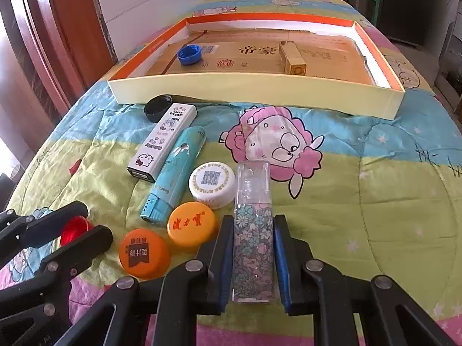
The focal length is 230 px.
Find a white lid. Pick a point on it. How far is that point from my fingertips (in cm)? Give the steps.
Where the fingertips would meet: at (257, 225), depth ≈ 12.9 cm
White lid: at (213, 186), depth ≈ 13.2 cm
Ahead = object depth - fingertip depth = 13.2 - 12.9 = 0.3 cm
Right of the fingertips ≈ -2.6 cm
Down from the fingertips ≈ -2.3 cm
Total distance = sqrt(ahead^2 + right^2 + down^2) = sqrt(0.3^2 + (-2.6)^2 + (-2.3)^2) = 3.5 cm
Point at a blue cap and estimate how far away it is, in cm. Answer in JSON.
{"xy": [157, 211], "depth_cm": 12.5}
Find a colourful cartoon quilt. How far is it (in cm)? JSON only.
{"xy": [392, 197], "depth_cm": 13.4}
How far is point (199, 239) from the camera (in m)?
0.11
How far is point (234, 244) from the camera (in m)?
0.10
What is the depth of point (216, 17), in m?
0.33
